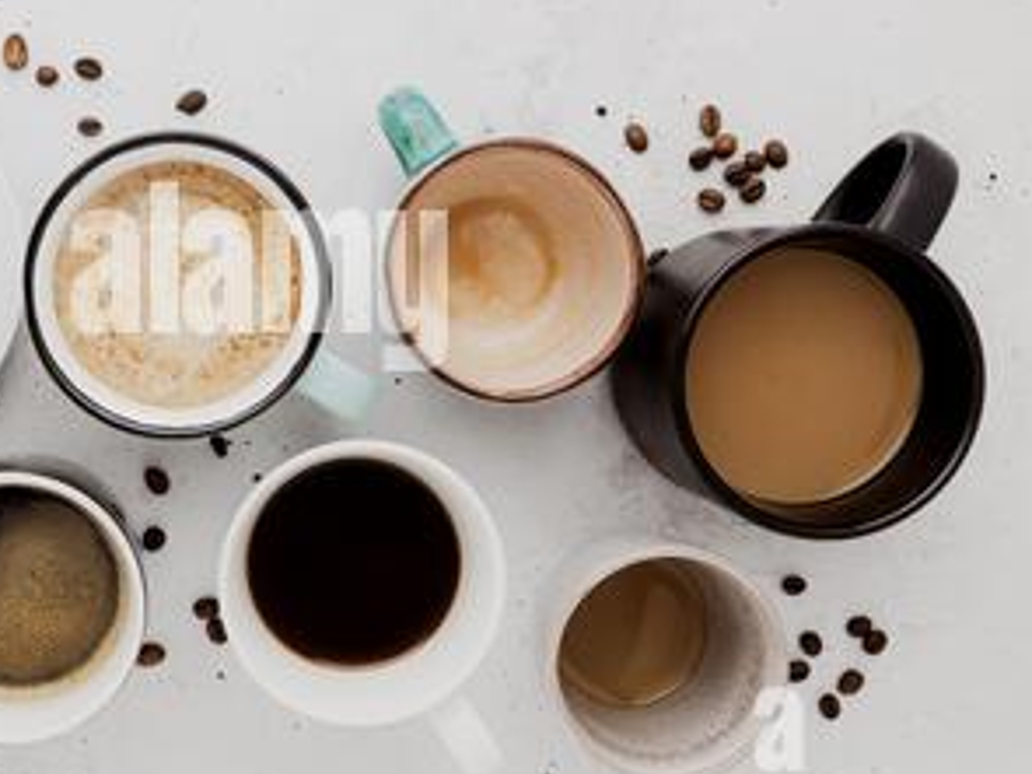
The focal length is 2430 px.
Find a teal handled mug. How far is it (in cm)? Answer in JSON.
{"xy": [505, 257], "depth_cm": 83.1}
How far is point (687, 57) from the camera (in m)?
0.856
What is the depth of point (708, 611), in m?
0.838
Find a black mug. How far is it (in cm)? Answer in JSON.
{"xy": [900, 264], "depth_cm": 78.3}
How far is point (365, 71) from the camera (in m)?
0.851
